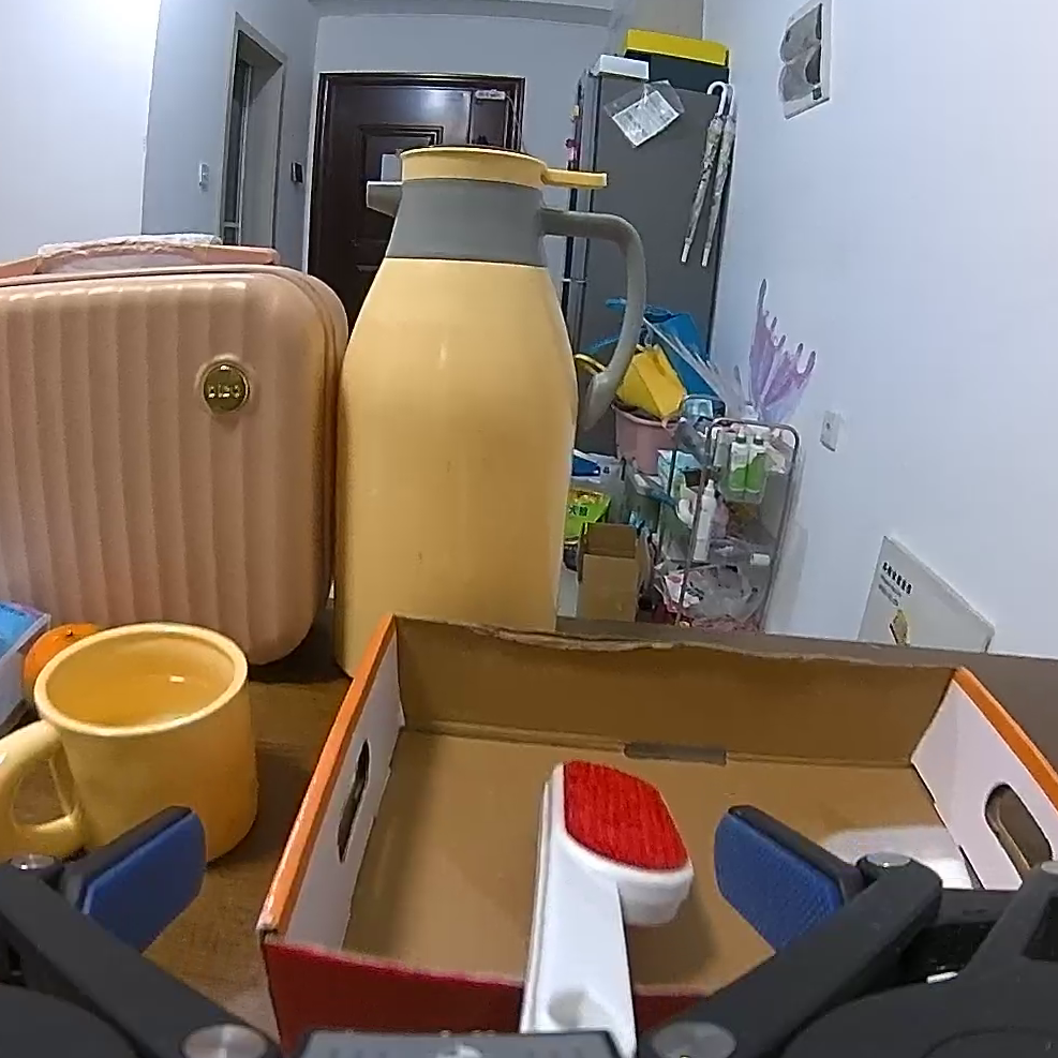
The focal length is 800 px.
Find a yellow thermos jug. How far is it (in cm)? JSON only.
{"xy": [453, 437], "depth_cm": 41.1}
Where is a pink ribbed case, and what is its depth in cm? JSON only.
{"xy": [91, 448], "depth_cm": 40.5}
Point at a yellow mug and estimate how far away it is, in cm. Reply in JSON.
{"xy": [143, 731], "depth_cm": 28.6}
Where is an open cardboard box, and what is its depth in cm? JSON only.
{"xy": [680, 669], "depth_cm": 40.8}
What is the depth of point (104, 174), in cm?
216.5
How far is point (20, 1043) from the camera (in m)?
0.05
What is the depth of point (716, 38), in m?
2.54
